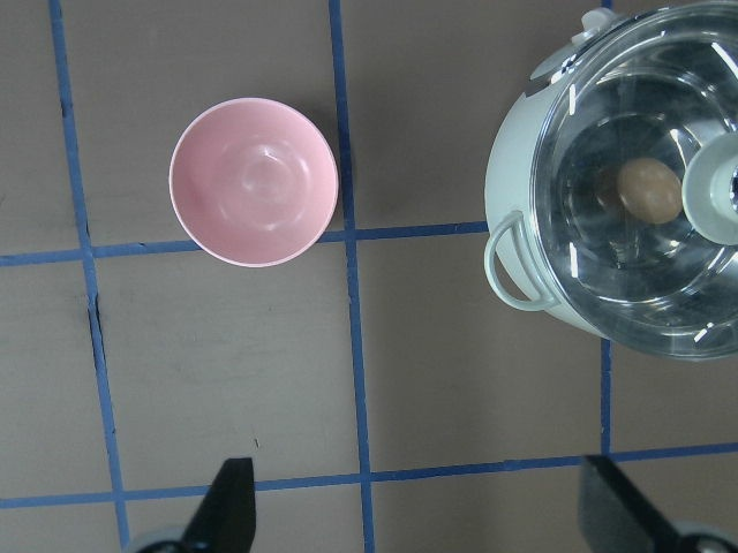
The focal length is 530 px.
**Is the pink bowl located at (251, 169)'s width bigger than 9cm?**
yes

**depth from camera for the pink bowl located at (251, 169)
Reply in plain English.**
Maybe 46.8cm.

